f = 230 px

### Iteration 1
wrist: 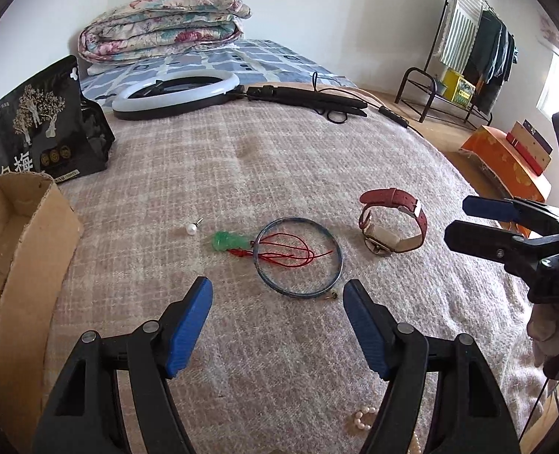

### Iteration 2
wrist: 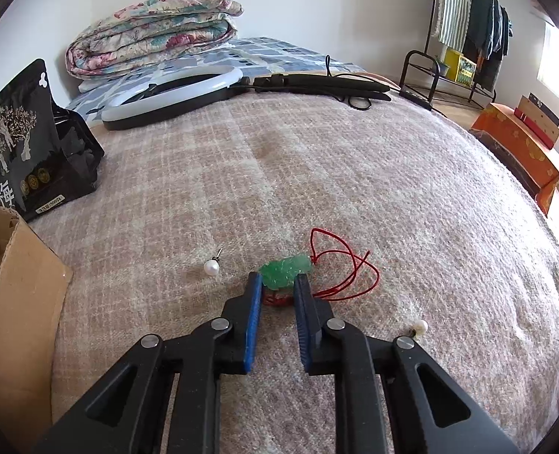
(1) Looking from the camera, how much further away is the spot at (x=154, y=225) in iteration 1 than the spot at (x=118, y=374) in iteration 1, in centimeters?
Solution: 7.4 centimeters, approximately.

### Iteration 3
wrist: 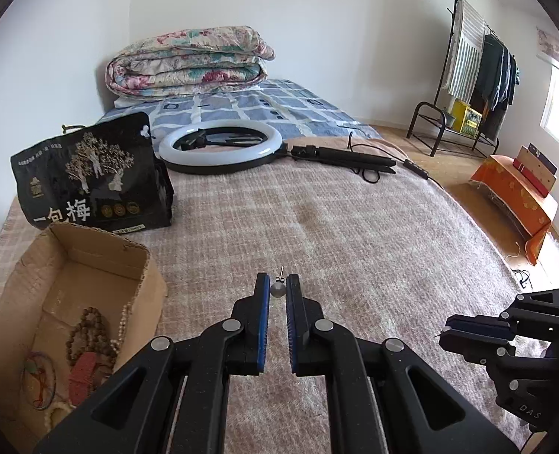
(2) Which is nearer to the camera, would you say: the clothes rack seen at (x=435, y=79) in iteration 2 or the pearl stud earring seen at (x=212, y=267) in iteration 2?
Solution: The nearer one is the pearl stud earring.
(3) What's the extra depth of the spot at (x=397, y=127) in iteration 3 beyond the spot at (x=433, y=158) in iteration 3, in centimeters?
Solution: The spot at (x=397, y=127) in iteration 3 is 39.6 centimeters farther back.
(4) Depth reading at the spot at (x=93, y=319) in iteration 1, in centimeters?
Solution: The camera is 11.5 centimeters from the spot at (x=93, y=319) in iteration 1.
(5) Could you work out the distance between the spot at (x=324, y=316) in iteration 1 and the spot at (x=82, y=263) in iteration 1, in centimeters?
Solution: Estimated: 20.0 centimeters.
